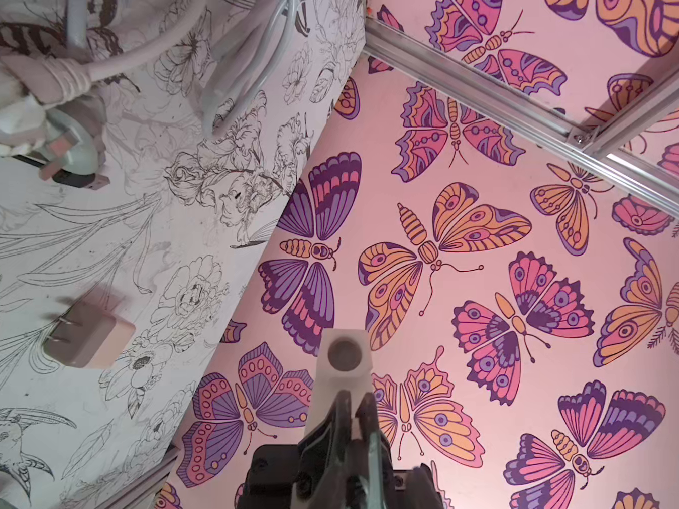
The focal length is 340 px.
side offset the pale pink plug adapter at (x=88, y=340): left by 8 in
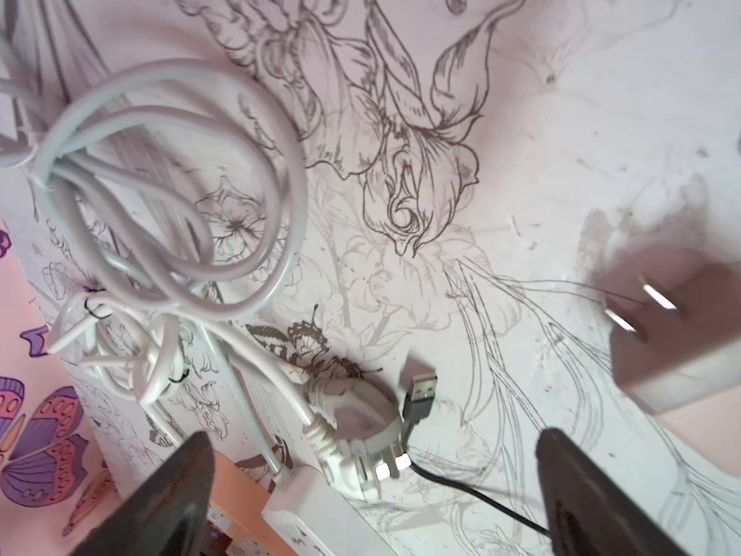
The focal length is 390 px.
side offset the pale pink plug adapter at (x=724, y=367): right by 4 in
